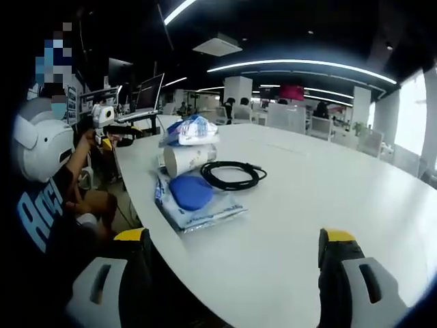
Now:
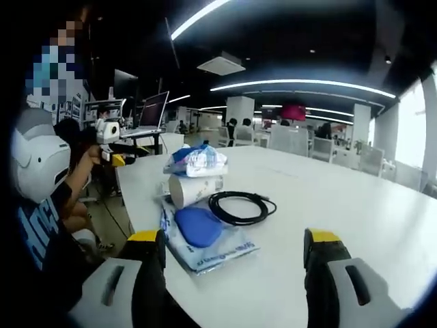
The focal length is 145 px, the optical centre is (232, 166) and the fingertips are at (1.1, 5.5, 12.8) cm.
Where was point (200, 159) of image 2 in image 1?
[191, 128]
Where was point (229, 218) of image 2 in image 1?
[219, 183]
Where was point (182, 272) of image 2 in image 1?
[171, 231]
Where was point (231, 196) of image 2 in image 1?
[224, 166]
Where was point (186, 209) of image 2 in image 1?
[179, 178]
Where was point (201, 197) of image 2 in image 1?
[194, 165]
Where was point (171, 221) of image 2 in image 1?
[166, 189]
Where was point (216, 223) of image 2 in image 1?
[208, 189]
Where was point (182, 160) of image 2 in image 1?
[175, 130]
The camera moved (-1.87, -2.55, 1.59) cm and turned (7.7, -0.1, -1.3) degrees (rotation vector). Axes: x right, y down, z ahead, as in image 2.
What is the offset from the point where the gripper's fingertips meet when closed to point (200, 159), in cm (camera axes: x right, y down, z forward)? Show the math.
Match in image 1: (191, 128)
Lens distortion: too large to triangulate
Estimated depth: about 25.4 cm
Right of the camera = (x - centre x) * depth / focal length = (200 - 232) * 25.4 / 145 = -5.6 cm
Down from the camera = (y - centre y) * depth / focal length = (159 - 166) * 25.4 / 145 = -1.2 cm
From the fingertips = (right, down, depth) - fingertips = (-5.6, -1.2, 25.4) - (1.1, 5.5, 12.8) = (-6.7, -6.7, 12.6) cm
Between the fingers? no
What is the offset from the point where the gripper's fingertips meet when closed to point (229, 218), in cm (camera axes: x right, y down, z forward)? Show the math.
Match in image 1: (219, 183)
Lens distortion: too large to triangulate
Estimated depth: about 25.6 cm
Right of the camera: about -0.6 cm
Down from the camera: about 9.6 cm
From the fingertips = (right, down, depth) - fingertips = (-0.6, 9.6, 25.6) - (1.1, 5.5, 12.8) = (-1.7, 4.1, 12.8) cm
Between the fingers? no
